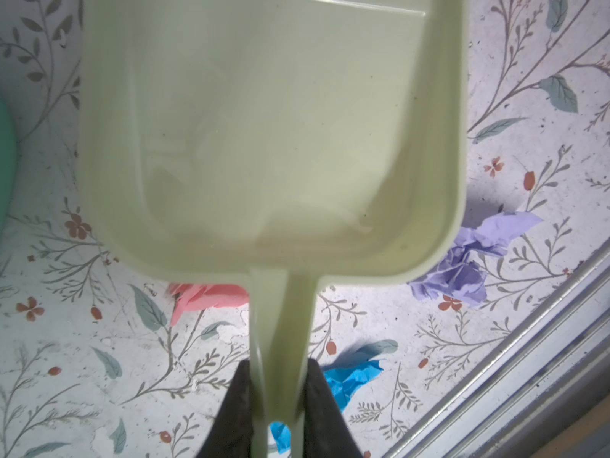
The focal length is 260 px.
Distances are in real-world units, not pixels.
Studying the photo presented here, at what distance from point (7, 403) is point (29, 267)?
9.7 cm

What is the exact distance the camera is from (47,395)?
0.490 feet

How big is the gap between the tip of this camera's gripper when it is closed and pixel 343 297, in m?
0.08

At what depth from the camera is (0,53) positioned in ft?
0.33

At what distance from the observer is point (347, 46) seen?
0.352 ft

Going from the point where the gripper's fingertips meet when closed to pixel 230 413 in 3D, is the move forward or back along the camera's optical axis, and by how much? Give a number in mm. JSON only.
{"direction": "back", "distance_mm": 26}

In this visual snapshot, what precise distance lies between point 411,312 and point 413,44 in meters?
0.14

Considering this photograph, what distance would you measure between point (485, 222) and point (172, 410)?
22.6 centimetres

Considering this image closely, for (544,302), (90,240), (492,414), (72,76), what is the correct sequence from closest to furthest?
(72,76) < (90,240) < (544,302) < (492,414)

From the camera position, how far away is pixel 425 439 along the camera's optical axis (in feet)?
0.72

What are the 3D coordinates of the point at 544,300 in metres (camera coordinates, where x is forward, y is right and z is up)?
(0.199, 0.165, -0.047)

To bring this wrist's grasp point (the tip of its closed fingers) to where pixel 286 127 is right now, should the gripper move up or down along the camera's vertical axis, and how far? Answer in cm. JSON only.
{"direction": "up", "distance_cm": 8.9}

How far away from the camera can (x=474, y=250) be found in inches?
6.38

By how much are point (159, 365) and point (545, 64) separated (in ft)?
0.91

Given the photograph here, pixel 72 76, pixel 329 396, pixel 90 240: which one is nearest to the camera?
pixel 329 396

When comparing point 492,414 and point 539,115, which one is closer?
point 539,115

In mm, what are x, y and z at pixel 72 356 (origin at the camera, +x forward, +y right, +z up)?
(145, -145, -75)

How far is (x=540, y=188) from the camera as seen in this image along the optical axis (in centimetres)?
17.2

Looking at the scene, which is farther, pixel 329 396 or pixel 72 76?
pixel 72 76

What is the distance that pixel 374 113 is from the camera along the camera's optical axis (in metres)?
0.11

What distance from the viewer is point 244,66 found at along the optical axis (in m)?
0.10

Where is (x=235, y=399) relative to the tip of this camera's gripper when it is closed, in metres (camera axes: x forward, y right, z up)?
(-0.021, -0.009, 0.005)

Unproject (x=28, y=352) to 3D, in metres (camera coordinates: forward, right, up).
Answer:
(0.139, -0.170, -0.072)

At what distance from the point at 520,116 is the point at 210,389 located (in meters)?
0.24

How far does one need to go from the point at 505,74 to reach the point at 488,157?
39 mm

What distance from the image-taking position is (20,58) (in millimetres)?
102

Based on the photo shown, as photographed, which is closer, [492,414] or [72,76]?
[72,76]
